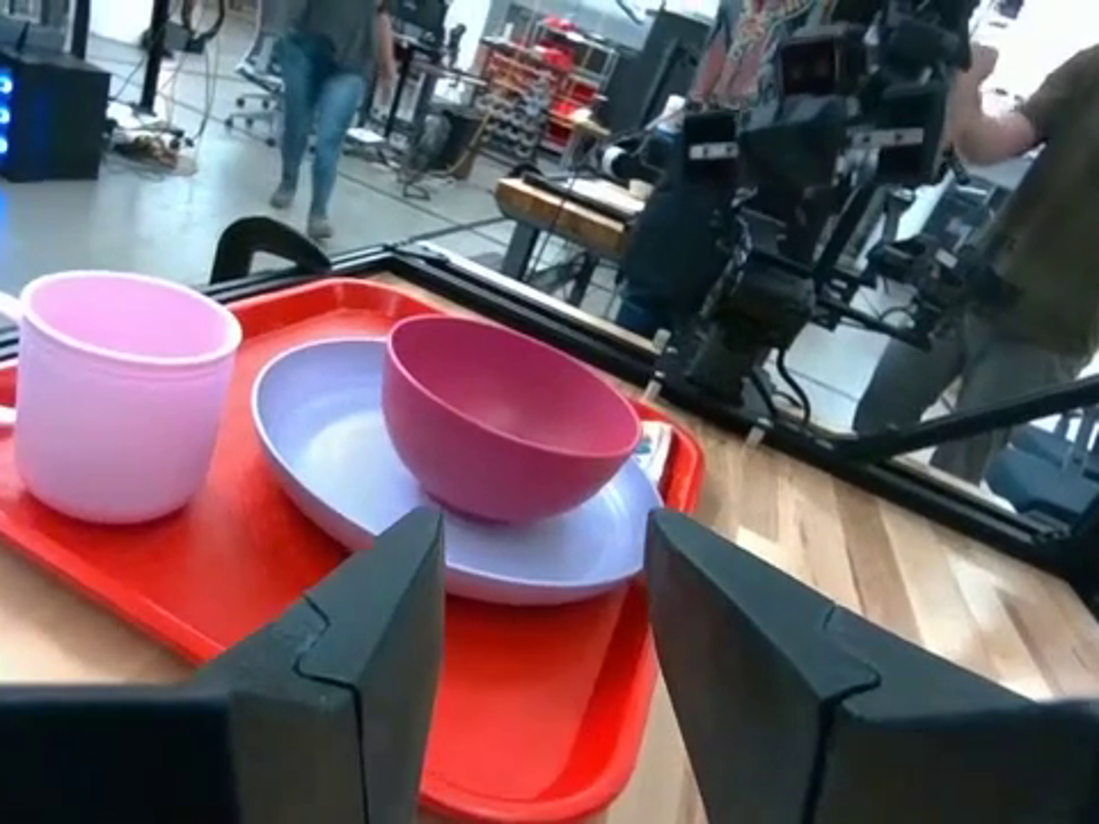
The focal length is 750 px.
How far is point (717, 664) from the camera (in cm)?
8.0
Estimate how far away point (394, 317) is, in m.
0.678
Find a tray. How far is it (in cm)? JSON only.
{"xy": [546, 685], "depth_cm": 33.3}
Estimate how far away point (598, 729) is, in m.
0.309
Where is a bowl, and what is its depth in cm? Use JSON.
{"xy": [532, 461], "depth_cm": 34.8}
